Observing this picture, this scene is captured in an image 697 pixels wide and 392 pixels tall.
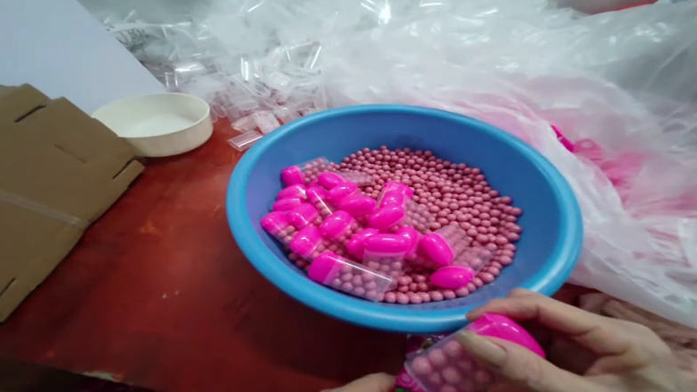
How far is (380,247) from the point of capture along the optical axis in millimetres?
249

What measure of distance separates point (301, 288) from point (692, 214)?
1.222 ft

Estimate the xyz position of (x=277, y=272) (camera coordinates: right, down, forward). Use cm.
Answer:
(-5.5, 7.8, 21.6)

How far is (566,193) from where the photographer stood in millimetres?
276

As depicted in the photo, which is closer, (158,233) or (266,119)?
(158,233)

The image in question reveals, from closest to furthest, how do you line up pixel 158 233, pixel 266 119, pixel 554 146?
pixel 554 146
pixel 158 233
pixel 266 119

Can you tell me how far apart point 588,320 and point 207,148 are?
1.705ft

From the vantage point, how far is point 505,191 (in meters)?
0.341

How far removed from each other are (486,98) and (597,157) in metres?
0.198

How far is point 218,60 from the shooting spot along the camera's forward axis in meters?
0.541

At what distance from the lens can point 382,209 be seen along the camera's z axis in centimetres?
29.4

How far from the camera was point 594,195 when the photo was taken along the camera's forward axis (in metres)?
0.276

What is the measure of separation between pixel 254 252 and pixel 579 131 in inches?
18.30

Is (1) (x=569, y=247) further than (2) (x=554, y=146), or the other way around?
(2) (x=554, y=146)

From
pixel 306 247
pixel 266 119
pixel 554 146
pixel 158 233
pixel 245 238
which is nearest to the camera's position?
pixel 245 238

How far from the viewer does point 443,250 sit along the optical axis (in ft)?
0.881

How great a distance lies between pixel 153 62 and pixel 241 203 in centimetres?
56.9

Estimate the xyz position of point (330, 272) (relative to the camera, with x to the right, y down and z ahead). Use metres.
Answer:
(-0.016, 0.088, 0.246)

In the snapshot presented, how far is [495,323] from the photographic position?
157 millimetres

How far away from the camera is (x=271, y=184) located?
33.7 centimetres

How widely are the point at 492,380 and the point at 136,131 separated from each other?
596mm

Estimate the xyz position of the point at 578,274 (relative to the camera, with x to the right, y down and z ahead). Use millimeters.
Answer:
(223, 101, 289)

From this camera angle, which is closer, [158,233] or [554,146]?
[554,146]
